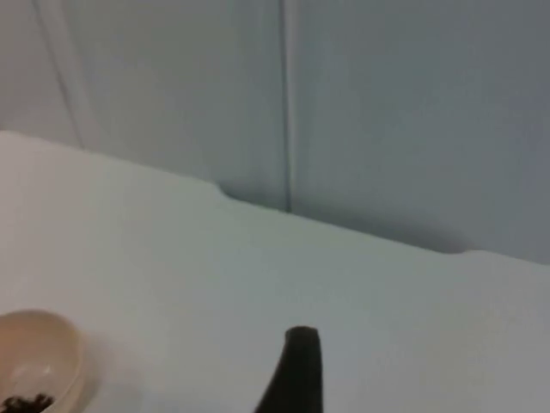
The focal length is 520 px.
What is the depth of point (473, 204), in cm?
68.9
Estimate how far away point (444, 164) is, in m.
0.666
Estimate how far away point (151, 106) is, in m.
0.805
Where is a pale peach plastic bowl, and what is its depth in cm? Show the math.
Pixel: (40, 343)
Endpoints: (42, 311), (42, 392)
Size in pixels = 392 - 311 = 81 px
Actual size ≈ 9.1 cm
Depth = focal length × actual size / size in pixels = 520 × 9.1 / 81 = 58.4 cm
